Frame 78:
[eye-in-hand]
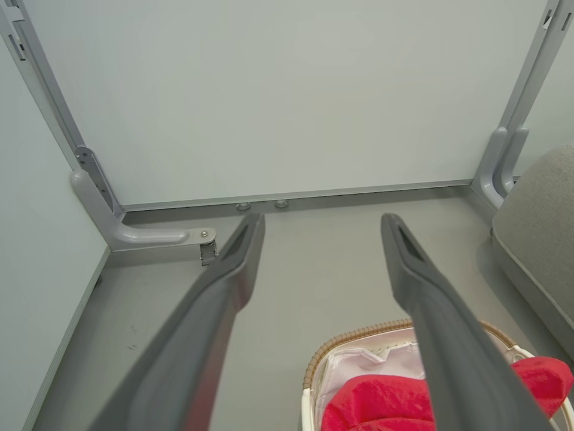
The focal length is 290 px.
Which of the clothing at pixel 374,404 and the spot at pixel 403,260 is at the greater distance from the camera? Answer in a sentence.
Between the spot at pixel 403,260 and the clothing at pixel 374,404, the one that lies farther from the camera is the clothing at pixel 374,404.

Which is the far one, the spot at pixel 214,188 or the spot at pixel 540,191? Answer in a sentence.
Of the spot at pixel 214,188 and the spot at pixel 540,191, the camera is farther from the spot at pixel 214,188.

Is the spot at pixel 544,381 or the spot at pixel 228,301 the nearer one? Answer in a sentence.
Looking at the spot at pixel 544,381 and the spot at pixel 228,301, what sits nearer the lens is the spot at pixel 228,301.

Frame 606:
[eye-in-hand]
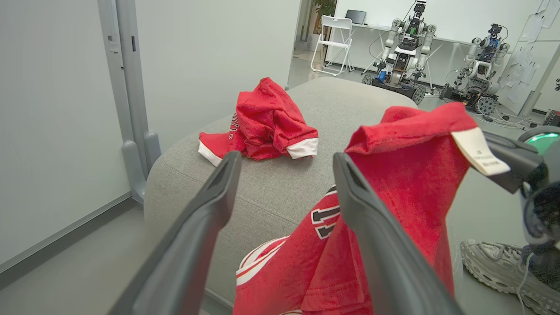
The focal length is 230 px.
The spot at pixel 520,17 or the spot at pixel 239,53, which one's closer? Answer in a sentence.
Between the spot at pixel 239,53 and the spot at pixel 520,17, the lens is nearest to the spot at pixel 239,53.

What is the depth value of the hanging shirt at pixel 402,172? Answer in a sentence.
The hanging shirt at pixel 402,172 lies at roughly 13.5cm from the camera.

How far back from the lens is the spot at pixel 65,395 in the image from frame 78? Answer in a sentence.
The spot at pixel 65,395 in the image from frame 78 is at a depth of 49.3cm.

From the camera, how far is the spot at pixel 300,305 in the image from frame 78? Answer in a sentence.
The z-distance from the camera to the spot at pixel 300,305 in the image from frame 78 is 59.4cm.

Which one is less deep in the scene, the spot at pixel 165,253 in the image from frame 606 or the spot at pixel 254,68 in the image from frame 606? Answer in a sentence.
Of the spot at pixel 165,253 in the image from frame 606 and the spot at pixel 254,68 in the image from frame 606, the one in front from the camera's view is the spot at pixel 165,253 in the image from frame 606.

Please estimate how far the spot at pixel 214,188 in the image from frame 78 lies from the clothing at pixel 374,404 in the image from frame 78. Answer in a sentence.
The real-world distance between the spot at pixel 214,188 in the image from frame 78 and the clothing at pixel 374,404 in the image from frame 78 is approximately 54.9cm.

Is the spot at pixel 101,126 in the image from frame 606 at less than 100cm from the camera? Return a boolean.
True

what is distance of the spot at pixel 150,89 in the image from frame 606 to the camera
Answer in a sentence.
Relative to the camera, the spot at pixel 150,89 in the image from frame 606 sits at a depth of 61.9cm.

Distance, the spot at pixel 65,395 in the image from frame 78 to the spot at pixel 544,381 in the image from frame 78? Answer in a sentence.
A string stretched from the spot at pixel 65,395 in the image from frame 78 to the spot at pixel 544,381 in the image from frame 78 would measure 68.4cm.

